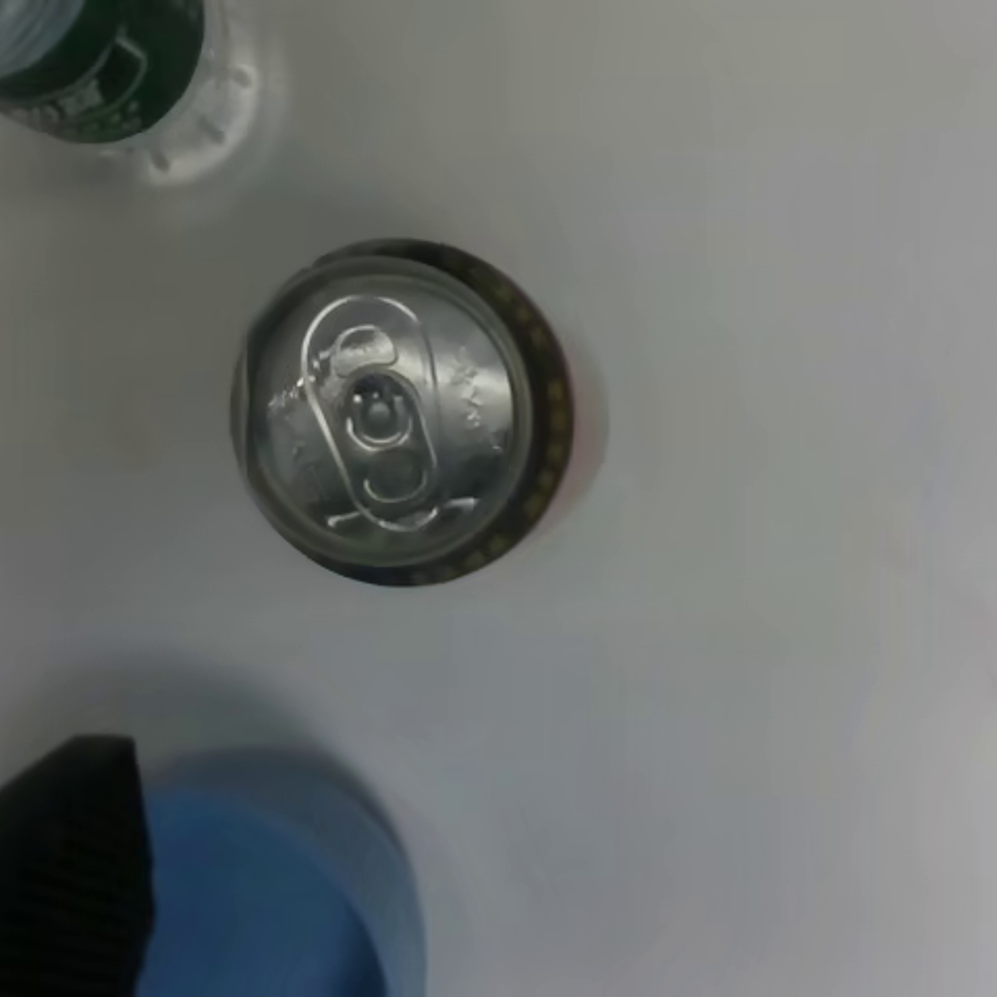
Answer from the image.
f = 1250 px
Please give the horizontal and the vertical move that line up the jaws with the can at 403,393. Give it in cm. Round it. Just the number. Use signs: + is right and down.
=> -3, -1
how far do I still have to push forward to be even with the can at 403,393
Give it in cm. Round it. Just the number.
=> 11
